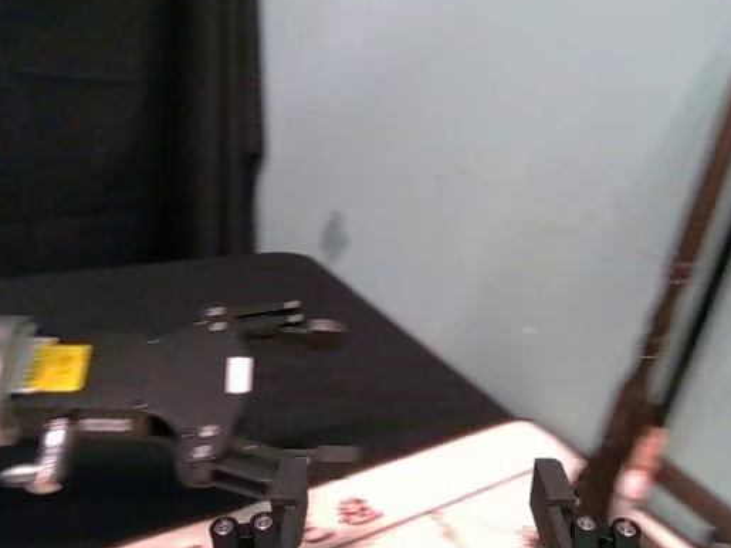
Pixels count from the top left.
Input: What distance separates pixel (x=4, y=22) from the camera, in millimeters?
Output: Around 667 millimeters
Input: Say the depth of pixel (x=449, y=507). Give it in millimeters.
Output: Around 359 millimeters
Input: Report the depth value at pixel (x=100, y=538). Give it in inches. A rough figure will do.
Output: Around 13 inches
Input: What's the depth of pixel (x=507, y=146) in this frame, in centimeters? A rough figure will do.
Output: Around 49 centimeters
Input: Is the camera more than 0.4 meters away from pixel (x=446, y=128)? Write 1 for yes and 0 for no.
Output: 1
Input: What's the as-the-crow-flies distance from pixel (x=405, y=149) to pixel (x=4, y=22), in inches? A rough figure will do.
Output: Around 19 inches
